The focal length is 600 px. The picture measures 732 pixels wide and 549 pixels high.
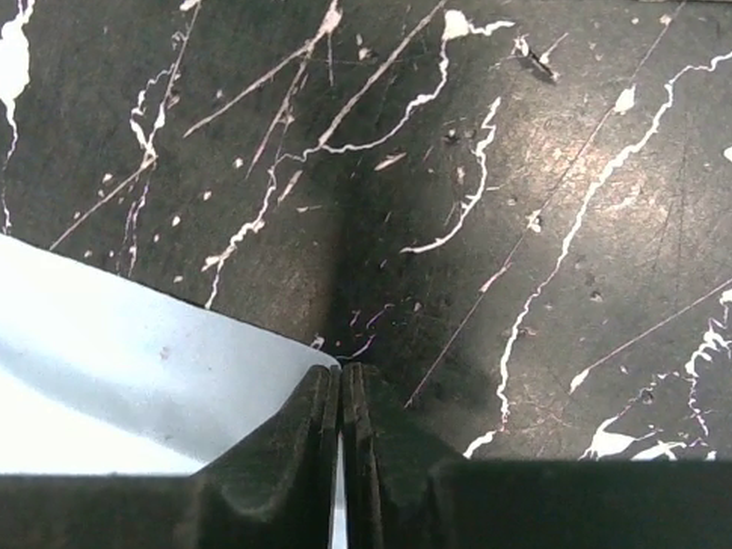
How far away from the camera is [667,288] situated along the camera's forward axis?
0.455 ft

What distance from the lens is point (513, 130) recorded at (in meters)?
0.133

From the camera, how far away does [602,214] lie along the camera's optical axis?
13.6cm

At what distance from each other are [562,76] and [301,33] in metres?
0.057

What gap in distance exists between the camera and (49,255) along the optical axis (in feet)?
0.499

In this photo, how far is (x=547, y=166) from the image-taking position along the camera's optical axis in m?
0.134

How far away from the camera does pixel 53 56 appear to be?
139 mm

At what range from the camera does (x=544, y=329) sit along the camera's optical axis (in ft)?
0.473

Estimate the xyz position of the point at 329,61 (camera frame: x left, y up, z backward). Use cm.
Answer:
(0.8, 4.7, -13.3)

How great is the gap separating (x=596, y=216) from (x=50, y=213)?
133 mm

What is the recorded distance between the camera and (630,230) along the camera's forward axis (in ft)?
0.447

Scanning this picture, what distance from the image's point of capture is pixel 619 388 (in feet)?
0.479

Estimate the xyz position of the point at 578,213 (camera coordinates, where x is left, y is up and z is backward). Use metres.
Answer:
(-0.048, 0.014, -0.136)

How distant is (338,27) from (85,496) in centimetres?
11.9

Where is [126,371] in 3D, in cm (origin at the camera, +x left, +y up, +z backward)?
(6.5, -2.6, -15.8)

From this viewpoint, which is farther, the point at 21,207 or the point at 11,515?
the point at 21,207

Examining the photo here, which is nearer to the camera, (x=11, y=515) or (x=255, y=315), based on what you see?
(x=11, y=515)

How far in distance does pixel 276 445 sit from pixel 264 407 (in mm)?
68

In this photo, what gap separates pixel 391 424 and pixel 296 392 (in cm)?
2.8

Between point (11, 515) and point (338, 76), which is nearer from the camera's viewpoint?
point (11, 515)

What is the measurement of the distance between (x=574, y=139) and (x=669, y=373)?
62mm
